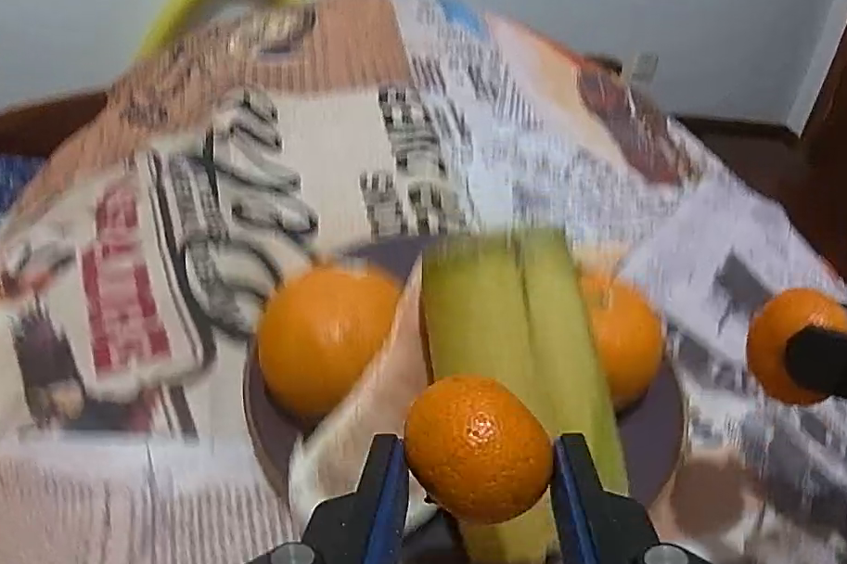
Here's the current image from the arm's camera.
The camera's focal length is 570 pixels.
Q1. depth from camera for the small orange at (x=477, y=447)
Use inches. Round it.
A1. It's about 4 inches away.

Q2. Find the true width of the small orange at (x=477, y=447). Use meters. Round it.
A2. I'd say 0.03 meters.

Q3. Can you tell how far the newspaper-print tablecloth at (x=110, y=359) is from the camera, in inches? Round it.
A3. 8 inches from the camera.

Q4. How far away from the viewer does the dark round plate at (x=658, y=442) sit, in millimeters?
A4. It's 233 millimeters away.

